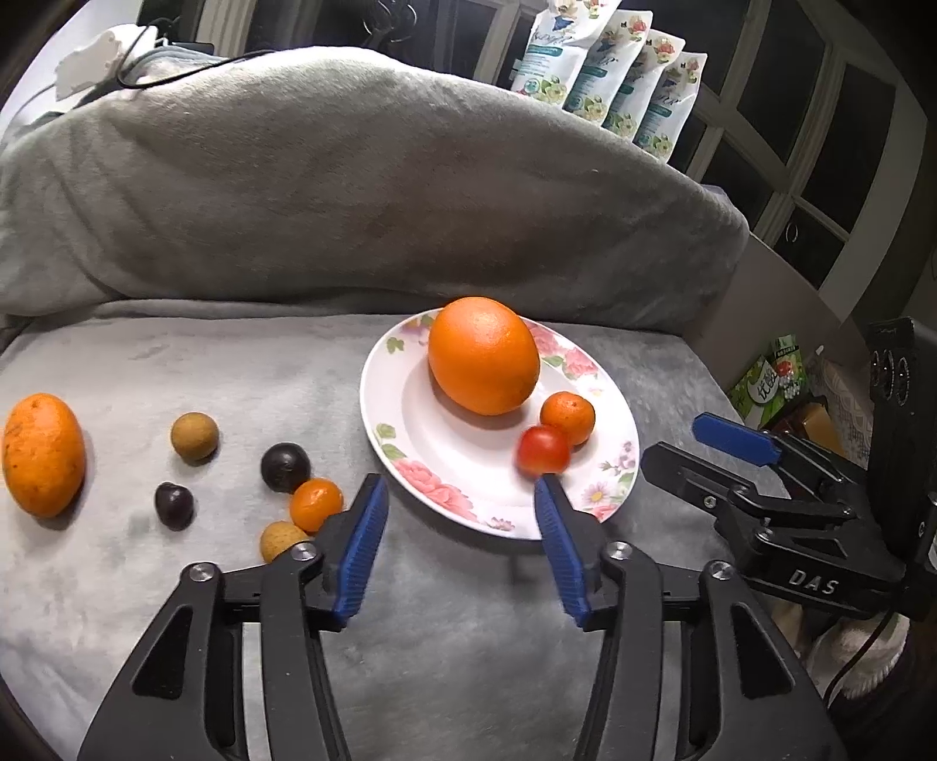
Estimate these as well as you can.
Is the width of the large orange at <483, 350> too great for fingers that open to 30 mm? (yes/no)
yes
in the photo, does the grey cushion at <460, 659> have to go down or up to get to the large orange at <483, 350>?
up
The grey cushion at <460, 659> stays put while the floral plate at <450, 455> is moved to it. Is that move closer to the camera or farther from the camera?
closer
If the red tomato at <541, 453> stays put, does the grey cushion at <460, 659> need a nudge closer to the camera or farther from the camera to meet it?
farther
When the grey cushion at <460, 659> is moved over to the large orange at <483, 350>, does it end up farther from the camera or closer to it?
farther
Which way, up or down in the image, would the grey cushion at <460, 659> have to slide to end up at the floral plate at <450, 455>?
up
